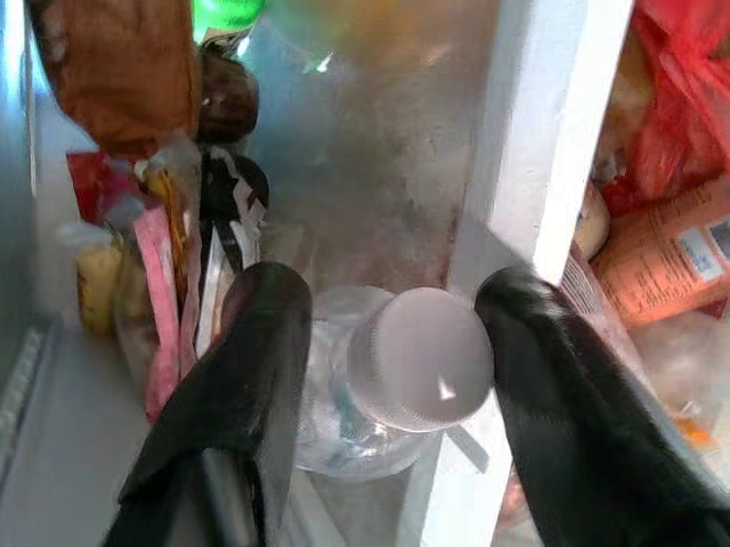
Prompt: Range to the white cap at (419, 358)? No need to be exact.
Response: 0.10 meters

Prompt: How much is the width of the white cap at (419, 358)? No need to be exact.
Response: 0.03 meters

